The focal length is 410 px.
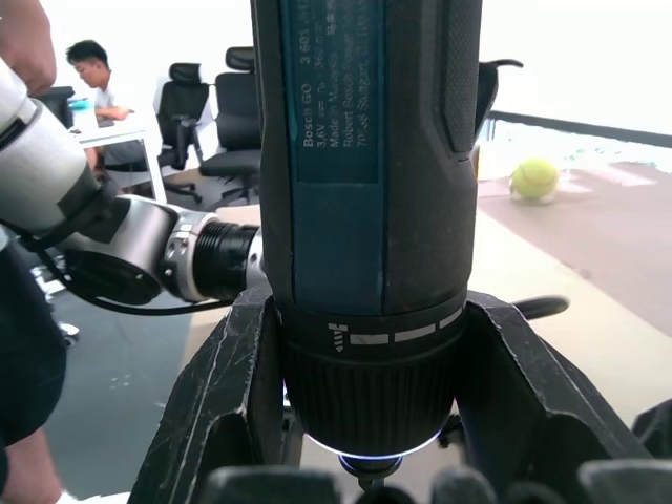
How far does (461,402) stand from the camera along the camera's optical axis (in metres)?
0.088

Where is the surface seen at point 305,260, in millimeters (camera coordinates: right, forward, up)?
(-5, 68, -2)

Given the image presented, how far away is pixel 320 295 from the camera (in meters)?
0.069

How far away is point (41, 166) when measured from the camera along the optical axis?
0.239 metres

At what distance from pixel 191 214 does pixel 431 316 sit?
26.9 cm

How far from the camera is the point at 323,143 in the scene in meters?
0.063

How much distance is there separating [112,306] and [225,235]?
0.096 m

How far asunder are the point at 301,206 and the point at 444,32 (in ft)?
0.109

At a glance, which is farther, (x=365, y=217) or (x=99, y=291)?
(x=99, y=291)

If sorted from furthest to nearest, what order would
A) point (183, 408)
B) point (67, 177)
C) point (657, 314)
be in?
point (657, 314)
point (67, 177)
point (183, 408)

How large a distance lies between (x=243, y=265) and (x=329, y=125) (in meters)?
0.229

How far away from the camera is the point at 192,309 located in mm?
298

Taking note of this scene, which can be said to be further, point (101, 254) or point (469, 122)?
point (101, 254)

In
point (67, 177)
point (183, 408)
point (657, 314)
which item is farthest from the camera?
point (657, 314)

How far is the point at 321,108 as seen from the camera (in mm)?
62

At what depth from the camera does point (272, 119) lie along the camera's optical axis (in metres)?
0.065

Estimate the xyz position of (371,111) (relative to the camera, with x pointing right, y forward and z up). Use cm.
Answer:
(0.5, 6.0, 2.0)

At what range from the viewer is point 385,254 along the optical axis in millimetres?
65

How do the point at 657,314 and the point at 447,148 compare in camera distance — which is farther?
the point at 657,314

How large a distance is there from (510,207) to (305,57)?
0.628 meters

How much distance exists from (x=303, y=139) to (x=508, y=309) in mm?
50

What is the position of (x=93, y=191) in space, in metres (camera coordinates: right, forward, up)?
(-0.160, 0.269, 0.037)

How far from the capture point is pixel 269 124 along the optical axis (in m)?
0.066
